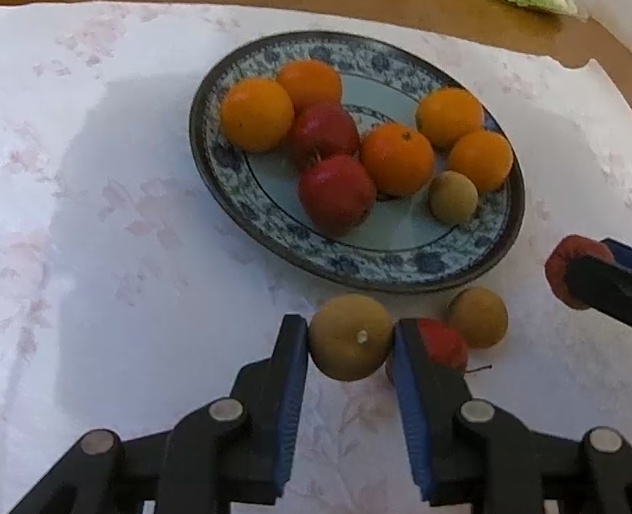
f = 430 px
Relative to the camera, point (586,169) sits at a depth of 0.266 m.
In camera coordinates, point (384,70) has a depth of 0.250 m.
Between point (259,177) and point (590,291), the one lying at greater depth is point (259,177).
